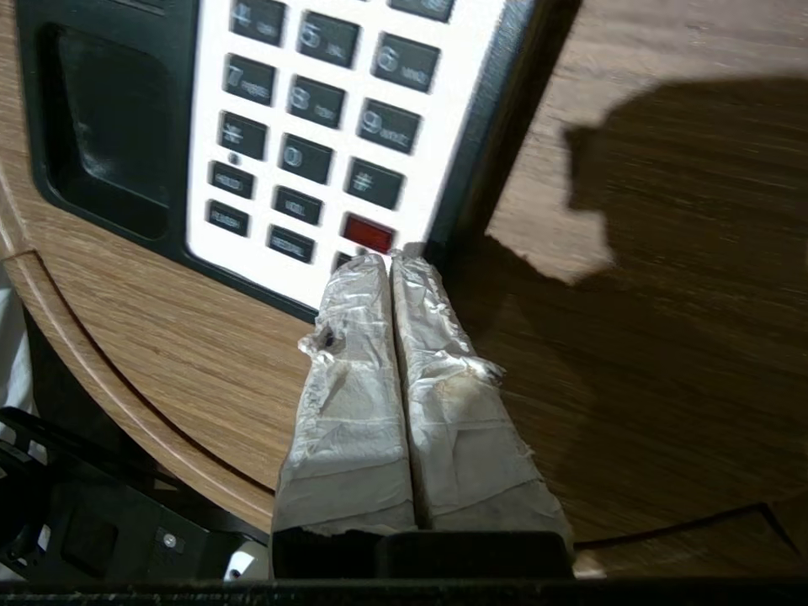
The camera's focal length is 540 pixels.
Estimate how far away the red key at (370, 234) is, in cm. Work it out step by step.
Physical span ≈ 1.3 cm
Opposite edges: (345, 225), (392, 243)
Span in pixels = √((392 - 345)² + (243 - 225)²) = 50 px
Distance = focal length · physical span / span in pixels = 540 · 1.3 / 50 = 14.0 cm
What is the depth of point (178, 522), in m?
0.441
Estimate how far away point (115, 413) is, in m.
0.242
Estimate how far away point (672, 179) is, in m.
0.139
